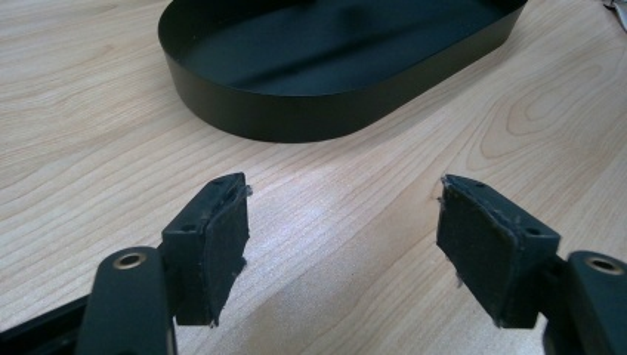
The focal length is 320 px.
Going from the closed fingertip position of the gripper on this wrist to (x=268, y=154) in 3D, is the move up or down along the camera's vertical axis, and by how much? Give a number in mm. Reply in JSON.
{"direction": "up", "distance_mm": 19}

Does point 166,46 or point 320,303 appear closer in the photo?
point 320,303

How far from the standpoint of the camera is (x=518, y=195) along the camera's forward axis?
0.517ft

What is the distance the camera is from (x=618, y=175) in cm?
16.8

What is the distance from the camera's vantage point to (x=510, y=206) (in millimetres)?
78

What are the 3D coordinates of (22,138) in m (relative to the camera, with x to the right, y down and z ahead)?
(-0.149, -0.020, 0.163)

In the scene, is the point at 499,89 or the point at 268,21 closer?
the point at 499,89

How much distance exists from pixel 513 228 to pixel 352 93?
4.09 inches

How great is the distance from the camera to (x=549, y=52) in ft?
0.80

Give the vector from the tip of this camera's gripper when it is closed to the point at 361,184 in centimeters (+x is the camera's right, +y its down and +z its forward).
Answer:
(1.4, -0.4, 4.4)

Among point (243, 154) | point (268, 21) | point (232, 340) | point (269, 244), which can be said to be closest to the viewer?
point (232, 340)

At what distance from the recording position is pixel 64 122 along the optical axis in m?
0.17

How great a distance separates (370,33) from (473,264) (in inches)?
8.36

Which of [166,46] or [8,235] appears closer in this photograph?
[8,235]

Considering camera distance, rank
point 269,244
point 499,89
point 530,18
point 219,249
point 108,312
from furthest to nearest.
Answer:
point 530,18 > point 499,89 > point 269,244 > point 219,249 > point 108,312

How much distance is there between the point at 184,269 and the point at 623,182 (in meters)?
0.21

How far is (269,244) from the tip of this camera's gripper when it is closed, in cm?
4.1

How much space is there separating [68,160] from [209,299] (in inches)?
5.24

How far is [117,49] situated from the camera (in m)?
0.22

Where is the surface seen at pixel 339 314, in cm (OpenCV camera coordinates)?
(0.9, 5.1, 11.9)

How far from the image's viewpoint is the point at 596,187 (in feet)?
0.54

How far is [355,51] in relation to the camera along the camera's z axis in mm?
230

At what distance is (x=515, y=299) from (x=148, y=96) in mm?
199

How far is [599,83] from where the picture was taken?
8.71 inches

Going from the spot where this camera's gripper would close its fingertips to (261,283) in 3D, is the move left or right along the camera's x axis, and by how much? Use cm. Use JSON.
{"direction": "left", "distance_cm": 3.0}

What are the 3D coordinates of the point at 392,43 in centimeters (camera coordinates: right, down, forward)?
(5.9, -10.1, 24.0)

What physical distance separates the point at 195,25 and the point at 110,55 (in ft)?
0.20
